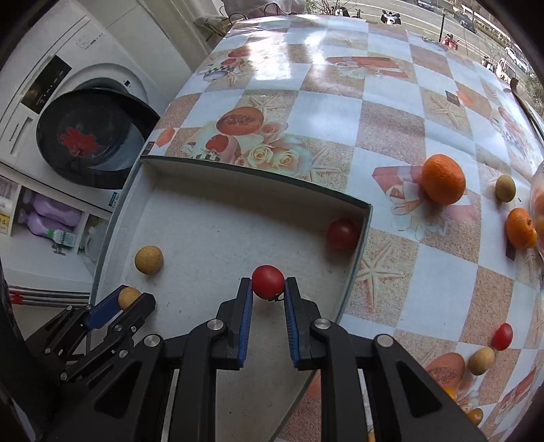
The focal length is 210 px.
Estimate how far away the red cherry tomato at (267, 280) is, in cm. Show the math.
True span ≈ 2.0 cm
Edge pixels: (267, 265), (267, 299)
Span in the image = 299 - 265 = 34 px
Depth = focal length * true span / span in the image = 210 * 2.0 / 34 = 12.4 cm
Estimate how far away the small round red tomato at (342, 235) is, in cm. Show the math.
True span ≈ 2.0 cm
Edge pixels: (339, 250), (346, 219)
Span in the image = sqrt((346 - 339)^2 + (250 - 219)^2) = 32 px
Depth = focal length * true span / span in the image = 210 * 2.0 / 32 = 13.1 cm
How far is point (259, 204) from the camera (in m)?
0.158
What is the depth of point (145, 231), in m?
0.188
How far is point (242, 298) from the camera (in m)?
0.095
